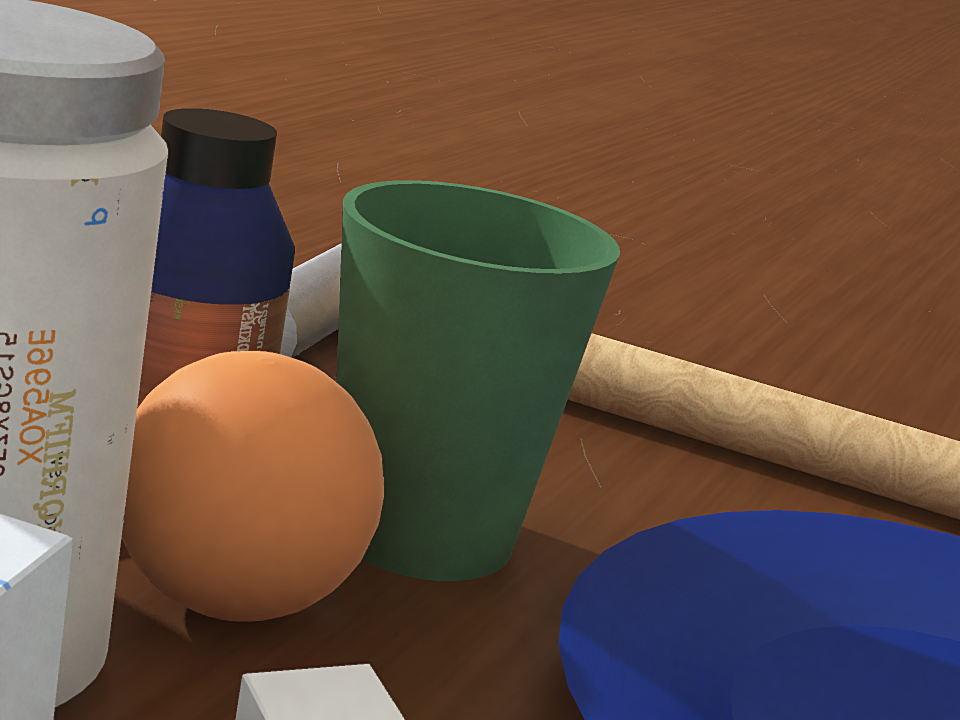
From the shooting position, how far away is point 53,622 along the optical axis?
0.28 m

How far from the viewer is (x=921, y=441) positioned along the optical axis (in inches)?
20.89

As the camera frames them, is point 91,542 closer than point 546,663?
Yes

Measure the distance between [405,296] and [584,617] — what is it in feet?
0.30

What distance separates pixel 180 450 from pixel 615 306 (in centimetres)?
34.6

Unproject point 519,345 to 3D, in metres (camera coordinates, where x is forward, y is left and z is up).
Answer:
(0.403, -0.010, 0.004)

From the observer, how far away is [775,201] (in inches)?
36.12

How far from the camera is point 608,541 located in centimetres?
47.5

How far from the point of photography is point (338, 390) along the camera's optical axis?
0.39 m

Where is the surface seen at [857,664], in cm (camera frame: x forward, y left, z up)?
(42.5, -9.9, -8.0)

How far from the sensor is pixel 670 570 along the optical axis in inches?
17.15

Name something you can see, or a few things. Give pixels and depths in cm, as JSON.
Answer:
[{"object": "cup", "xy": [462, 358], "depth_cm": 40.2}]

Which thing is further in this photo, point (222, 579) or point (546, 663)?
point (546, 663)

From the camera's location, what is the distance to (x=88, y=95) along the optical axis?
29.1 centimetres

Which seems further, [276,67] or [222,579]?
[276,67]

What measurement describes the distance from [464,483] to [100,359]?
0.428ft

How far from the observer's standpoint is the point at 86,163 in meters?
0.30

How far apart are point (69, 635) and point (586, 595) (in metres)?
0.13
